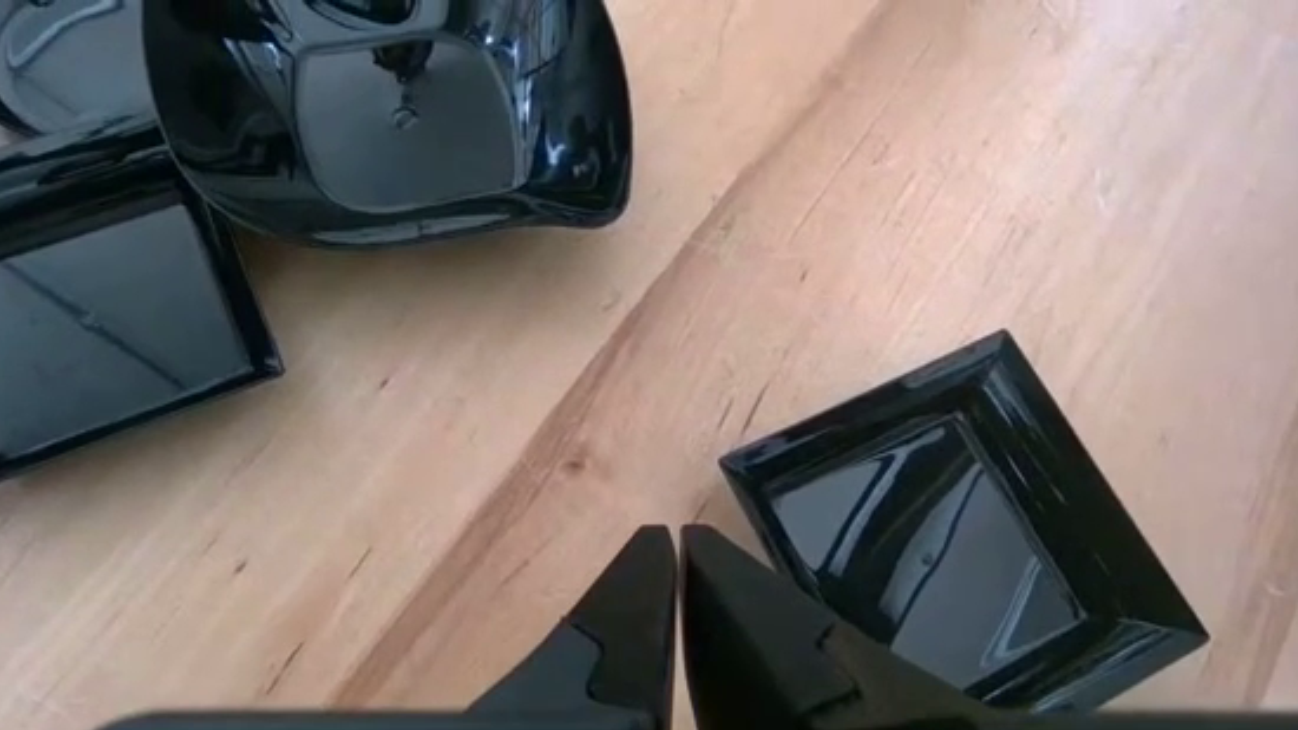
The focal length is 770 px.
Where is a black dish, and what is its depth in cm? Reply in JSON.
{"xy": [381, 121], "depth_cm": 16.2}
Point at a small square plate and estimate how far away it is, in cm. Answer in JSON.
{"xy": [938, 511], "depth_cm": 14.3}
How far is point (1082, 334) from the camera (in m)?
0.162
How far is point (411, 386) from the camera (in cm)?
14.7
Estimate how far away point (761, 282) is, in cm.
16.0
